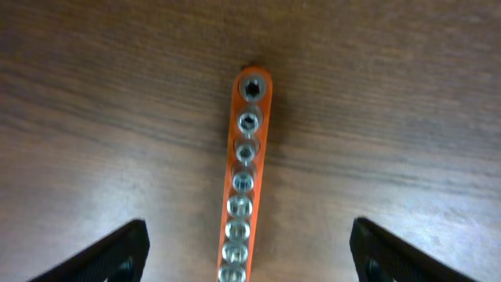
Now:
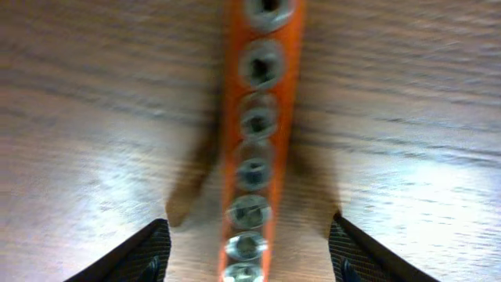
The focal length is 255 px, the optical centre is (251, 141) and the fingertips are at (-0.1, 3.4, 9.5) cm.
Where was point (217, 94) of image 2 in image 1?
[222, 133]
